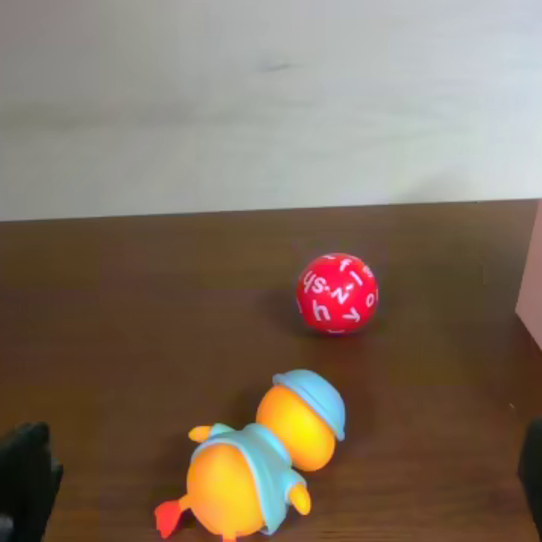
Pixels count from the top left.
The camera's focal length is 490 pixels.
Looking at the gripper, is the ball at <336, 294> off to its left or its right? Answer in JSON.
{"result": "right"}

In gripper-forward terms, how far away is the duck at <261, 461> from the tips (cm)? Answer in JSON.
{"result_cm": 11.0}

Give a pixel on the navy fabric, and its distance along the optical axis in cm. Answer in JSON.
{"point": null, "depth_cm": null}

